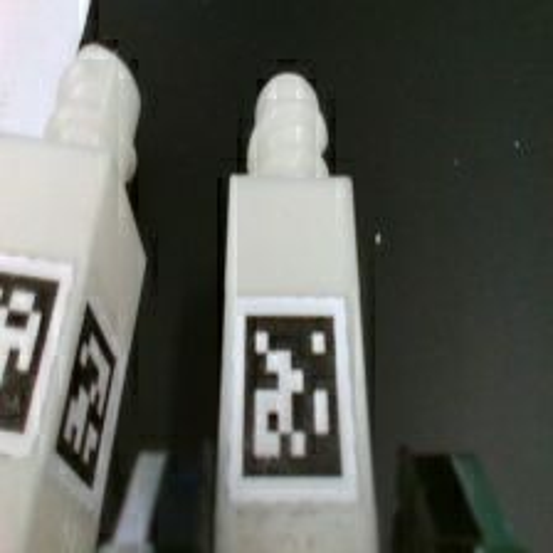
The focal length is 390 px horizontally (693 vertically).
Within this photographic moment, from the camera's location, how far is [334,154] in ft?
0.45

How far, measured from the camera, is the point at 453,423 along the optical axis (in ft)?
0.36

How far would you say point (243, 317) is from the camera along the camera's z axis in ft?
0.28

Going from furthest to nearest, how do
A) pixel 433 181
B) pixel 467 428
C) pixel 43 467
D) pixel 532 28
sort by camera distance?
1. pixel 532 28
2. pixel 433 181
3. pixel 467 428
4. pixel 43 467

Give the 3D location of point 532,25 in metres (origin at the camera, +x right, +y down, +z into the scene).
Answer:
(0.102, -0.056, 0.157)

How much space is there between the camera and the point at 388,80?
0.485 ft

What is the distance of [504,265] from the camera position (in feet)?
0.41

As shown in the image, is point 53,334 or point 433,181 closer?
point 53,334

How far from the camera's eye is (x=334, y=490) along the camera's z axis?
0.07 m

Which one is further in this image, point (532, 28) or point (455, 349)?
point (532, 28)

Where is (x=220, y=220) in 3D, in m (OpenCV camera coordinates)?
(-0.020, -0.010, 0.128)

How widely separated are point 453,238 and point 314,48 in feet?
0.21

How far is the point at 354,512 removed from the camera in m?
0.07

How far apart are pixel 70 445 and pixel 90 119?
51mm

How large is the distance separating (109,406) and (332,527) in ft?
0.20

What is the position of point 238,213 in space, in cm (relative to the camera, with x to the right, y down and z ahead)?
(-1.0, -0.8, 9.3)

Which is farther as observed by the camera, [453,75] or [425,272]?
[453,75]

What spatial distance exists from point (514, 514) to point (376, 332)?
0.146 feet

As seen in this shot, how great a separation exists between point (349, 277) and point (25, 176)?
0.08 metres

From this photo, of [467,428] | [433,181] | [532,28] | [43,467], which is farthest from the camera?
[532,28]

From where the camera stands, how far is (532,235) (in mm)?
129

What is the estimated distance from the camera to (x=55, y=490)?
80 millimetres
